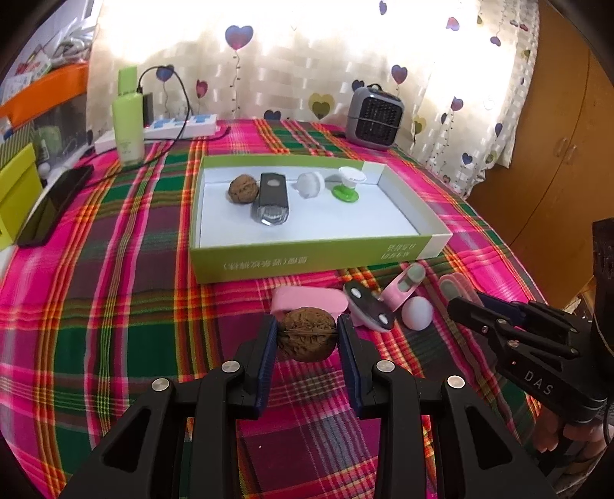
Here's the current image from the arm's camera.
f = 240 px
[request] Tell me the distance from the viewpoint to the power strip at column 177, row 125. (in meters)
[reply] I'd estimate 0.324 meters.
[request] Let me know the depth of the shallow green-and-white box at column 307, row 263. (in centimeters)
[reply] Estimated at 17.4 centimeters.
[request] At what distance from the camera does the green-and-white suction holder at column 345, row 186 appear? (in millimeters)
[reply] Estimated at 269 millimeters.
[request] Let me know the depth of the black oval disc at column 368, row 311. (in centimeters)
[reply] Somewhere near 14.7 centimeters.
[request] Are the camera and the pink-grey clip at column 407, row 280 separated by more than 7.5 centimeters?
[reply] Yes
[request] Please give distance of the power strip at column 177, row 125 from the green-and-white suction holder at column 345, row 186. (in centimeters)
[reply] Roughly 32.1 centimeters in a straight line.
